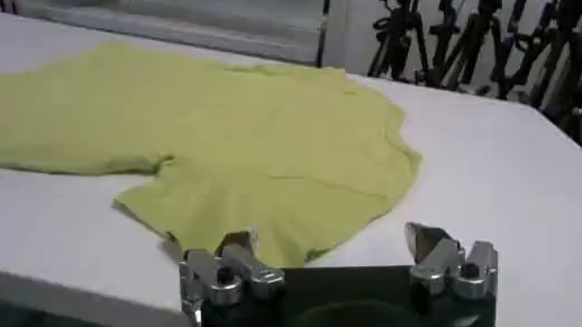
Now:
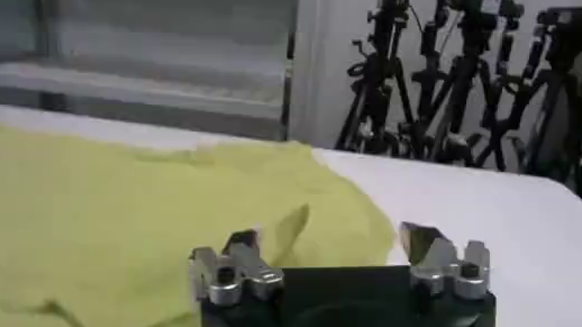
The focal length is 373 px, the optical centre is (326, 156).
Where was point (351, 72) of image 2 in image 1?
[376, 26]
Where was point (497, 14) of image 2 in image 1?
out of view
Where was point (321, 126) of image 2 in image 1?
hidden
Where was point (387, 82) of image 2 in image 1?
[407, 33]
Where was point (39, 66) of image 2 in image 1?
[108, 11]
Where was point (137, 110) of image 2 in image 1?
hidden
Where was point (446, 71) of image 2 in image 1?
[461, 26]
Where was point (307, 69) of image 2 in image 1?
[339, 22]
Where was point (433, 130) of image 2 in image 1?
[446, 80]
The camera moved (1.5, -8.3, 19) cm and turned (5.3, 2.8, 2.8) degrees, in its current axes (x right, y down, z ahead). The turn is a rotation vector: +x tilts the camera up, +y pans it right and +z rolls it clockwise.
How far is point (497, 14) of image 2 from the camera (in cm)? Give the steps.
Match in image 1: out of view, so can't triangulate
Estimated depth ≈ 104.8 cm
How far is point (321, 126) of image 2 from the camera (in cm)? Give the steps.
Match in image 1: hidden, so can't triangulate
Estimated depth ≈ 152.6 cm
